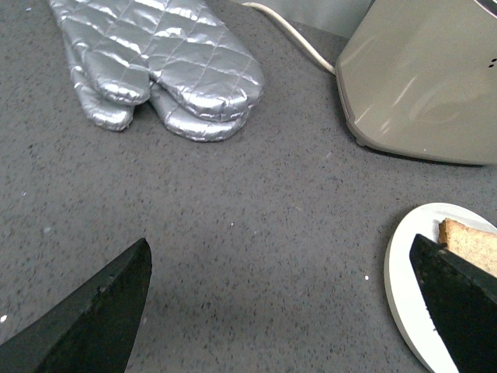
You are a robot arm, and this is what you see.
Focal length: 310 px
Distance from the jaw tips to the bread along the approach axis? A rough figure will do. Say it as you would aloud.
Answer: one hundred sixty-six millimetres
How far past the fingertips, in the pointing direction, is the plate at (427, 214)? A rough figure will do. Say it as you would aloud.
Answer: one hundred ninety-three millimetres
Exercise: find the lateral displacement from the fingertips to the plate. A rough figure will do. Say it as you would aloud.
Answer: right: one hundred eighty-one millimetres
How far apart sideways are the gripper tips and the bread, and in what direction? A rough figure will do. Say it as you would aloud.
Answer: right: two hundred twenty-three millimetres
